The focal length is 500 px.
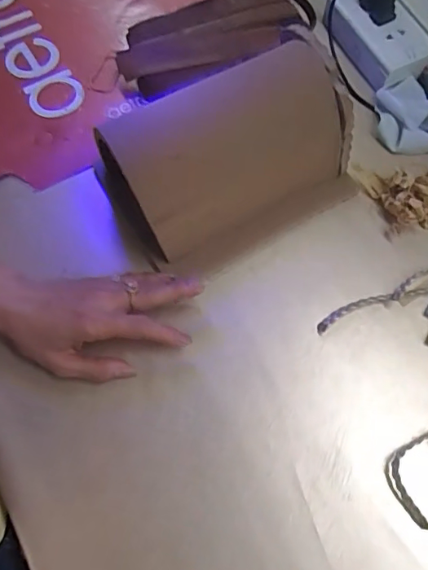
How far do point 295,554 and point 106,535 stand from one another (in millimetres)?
143

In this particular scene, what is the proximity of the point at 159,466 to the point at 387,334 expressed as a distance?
22.3 centimetres

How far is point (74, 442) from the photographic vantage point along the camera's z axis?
1.369 feet

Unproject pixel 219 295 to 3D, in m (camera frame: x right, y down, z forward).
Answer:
(0.007, 0.009, 0.451)

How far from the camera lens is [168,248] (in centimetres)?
43.5

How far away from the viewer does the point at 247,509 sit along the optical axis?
0.391 meters

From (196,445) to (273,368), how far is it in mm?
89

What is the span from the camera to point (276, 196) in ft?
1.525

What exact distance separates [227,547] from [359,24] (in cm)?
52.1

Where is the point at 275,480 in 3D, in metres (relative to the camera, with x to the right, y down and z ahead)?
(0.050, 0.155, 0.397)

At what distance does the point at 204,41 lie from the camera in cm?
51.7

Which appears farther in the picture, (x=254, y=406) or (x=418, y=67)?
(x=418, y=67)

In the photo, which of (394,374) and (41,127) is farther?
(41,127)

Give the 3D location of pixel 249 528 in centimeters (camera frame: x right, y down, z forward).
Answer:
(2.9, 18.7, 38.6)

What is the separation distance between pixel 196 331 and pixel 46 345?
0.119 meters

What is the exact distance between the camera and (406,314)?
17.23 inches

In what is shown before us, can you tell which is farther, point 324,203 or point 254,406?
point 324,203

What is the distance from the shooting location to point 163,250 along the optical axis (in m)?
0.433

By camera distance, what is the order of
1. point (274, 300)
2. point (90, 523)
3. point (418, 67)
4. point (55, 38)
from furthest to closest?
point (55, 38), point (418, 67), point (274, 300), point (90, 523)

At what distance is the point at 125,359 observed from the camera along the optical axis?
1.418 feet

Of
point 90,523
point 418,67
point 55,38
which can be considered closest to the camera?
point 90,523

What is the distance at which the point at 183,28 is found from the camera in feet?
1.717

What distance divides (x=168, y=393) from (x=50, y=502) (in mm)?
117
